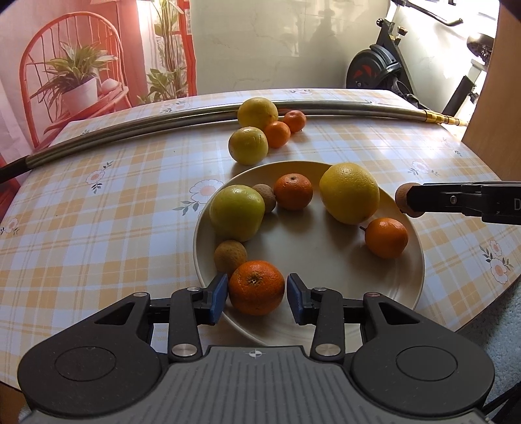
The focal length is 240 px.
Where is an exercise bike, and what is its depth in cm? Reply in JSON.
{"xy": [378, 67], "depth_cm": 97.5}
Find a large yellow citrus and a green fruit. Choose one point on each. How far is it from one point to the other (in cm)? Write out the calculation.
Large yellow citrus: pixel (350, 192), depth: about 19.9 cm
Green fruit: pixel (237, 208), depth: about 18.5 cm
Difference across the image: about 9.6 cm
Depth difference = 19.9 - 18.5 = 1.4 cm
Straight-line distance = sqrt(difference across the image^2 + depth difference^2) = sqrt(9.6^2 + 1.4^2) = 9.7 cm
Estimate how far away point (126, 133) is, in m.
0.341
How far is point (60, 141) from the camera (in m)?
0.381
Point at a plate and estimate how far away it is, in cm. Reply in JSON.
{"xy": [308, 243], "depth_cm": 21.3}
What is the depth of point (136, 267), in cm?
19.9
